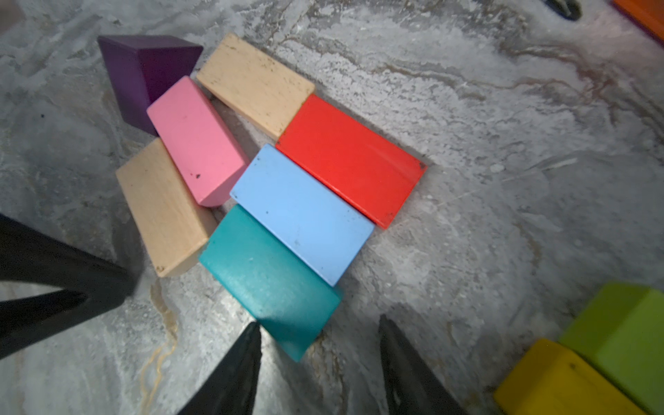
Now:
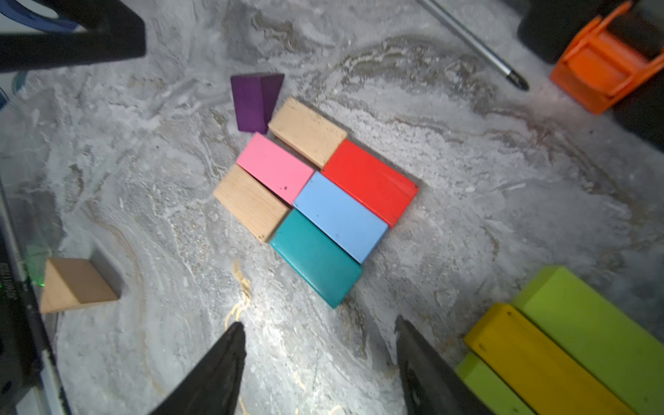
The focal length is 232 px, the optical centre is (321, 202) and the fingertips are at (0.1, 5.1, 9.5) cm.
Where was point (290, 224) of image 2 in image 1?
[229, 228]
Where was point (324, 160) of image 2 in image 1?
[280, 128]
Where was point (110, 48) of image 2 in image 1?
out of view
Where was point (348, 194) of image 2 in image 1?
[317, 179]
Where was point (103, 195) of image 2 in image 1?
out of view
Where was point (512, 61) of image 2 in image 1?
out of view
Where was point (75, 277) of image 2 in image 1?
out of view
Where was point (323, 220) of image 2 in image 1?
[278, 220]
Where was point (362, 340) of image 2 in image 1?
[343, 398]
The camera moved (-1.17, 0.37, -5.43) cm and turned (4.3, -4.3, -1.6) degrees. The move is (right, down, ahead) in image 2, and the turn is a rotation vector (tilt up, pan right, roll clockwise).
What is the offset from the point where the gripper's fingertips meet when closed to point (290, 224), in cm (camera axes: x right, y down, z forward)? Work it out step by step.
Match in image 1: (229, 228)
Lens distortion: small
Without the rotation = (229, 228) rotated by (-4.3, 4.3, 1.6) degrees = (247, 243)
Shift in x = 247 - 290 = -43 px
Pixels from centre = 247 - 321 = -74 px
Depth = (focal length * move right - pixels from centre * move ahead) / shift = (232 * (-1.17) - (-74) * (-5.43)) / (-43) = (-271.44 - 401.82) / (-43) = -673.26 / (-43) = 15.7 cm
Right of the camera: about -2.1 cm
Down from the camera: about 1.3 cm
From the fingertips = (right, down, depth) - fingertips = (-2.1, 1.3, 15.7) - (0.1, 5.1, 9.5) = (-2.2, -3.8, 6.2) cm
Between the fingers? no
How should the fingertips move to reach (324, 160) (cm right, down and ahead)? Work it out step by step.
Match in image 1: (280, 128)
Lens distortion: small
Without the rotation = (280, 128) rotated by (-4.3, 4.3, 1.6) degrees = (300, 147)
Shift in x = 300 - 324 = -24 px
Pixels from centre = 300 - 321 = -21 px
Depth = (focal length * move right - pixels from centre * move ahead) / shift = (232 * (-1.17) - (-21) * (-5.43)) / (-24) = (-271.44 - 114.03) / (-24) = -385.47 / (-24) = 16.1 cm
Right of the camera: about 0.2 cm
Down from the camera: about -2.7 cm
From the fingertips = (right, down, depth) - fingertips = (0.2, -2.7, 16.1) - (0.1, 5.1, 9.5) = (0.1, -7.8, 6.6) cm
Between the fingers? no
